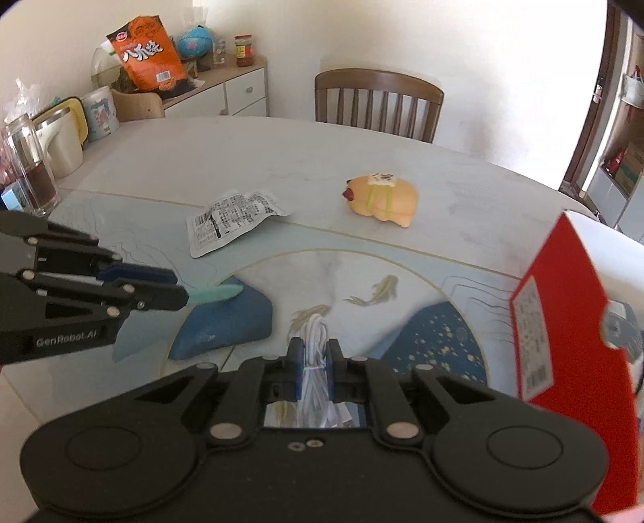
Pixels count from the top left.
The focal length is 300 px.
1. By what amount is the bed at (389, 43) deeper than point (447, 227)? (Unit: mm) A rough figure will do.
not in the image
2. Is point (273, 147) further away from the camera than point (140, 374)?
yes
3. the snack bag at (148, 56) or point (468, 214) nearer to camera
point (468, 214)
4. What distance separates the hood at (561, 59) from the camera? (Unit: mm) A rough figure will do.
not in this picture
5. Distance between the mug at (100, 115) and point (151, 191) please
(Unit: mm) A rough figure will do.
about 424 millimeters
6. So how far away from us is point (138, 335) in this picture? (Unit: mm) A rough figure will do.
about 213 millimeters
